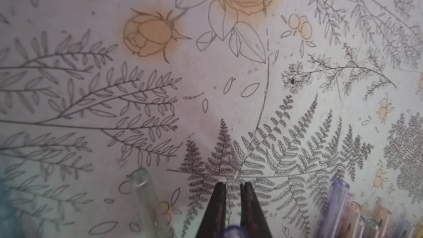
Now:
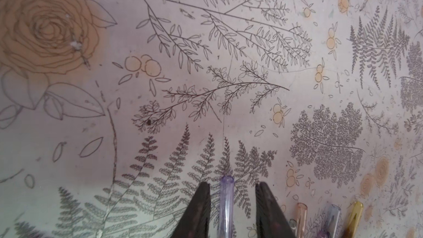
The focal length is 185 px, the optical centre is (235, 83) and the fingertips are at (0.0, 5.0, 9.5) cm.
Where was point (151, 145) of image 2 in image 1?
[289, 104]
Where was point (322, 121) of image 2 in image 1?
[414, 129]
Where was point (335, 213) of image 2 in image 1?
[408, 228]
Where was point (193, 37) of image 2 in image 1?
[340, 11]
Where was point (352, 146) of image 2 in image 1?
out of view
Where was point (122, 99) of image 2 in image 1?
[279, 52]
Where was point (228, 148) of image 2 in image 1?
[340, 129]
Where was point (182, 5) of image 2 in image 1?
out of view
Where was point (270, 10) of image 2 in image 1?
[400, 2]
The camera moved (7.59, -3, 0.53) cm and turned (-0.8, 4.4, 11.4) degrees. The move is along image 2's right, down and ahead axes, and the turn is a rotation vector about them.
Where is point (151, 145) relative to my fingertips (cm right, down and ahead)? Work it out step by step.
Match in image 1: (289, 104)
Lens distortion: small
With the camera's turn undone = (289, 104) rotated by (0.8, -4.4, -11.4) degrees = (277, 92)
Parallax in x = 277 - 151 = 126 px
Pixels from centre = 277 - 235 = 42 px
Depth = (focal length · move right - pixels from centre · move ahead) / parallax = (185 · 7.59 - 42 · 0.53) / 126 = (1404.15 - 22.26) / 126 = 1381.89 / 126 = 11.0 cm
Right of the camera ≈ -4.9 cm
Down from the camera ≈ 3.4 cm
Offset = (right, down, depth) - fingertips = (-4.9, 3.4, 11.0) - (0.0, 5.0, 9.5) = (-4.9, -1.6, 1.5) cm
Between the fingers? no
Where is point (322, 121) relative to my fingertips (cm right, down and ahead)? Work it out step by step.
Match in image 1: (414, 129)
Lens distortion: small
With the camera's turn undone = (414, 129) rotated by (0.8, -4.4, -11.4) degrees = (393, 91)
Parallax in x = 393 - 322 = 71 px
Pixels from centre = 393 - 235 = 158 px
Depth = (focal length · move right - pixels from centre · move ahead) / parallax = (185 · 7.59 - 158 · 0.53) / 71 = (1404.15 - 83.74) / 71 = 1320.41 / 71 = 18.6 cm
Right of the camera ≈ 8.7 cm
Down from the camera ≈ 3.5 cm
Offset = (right, down, depth) - fingertips = (8.7, 3.5, 18.6) - (0.0, 5.0, 9.5) = (8.7, -1.5, 9.1) cm
Between the fingers? no
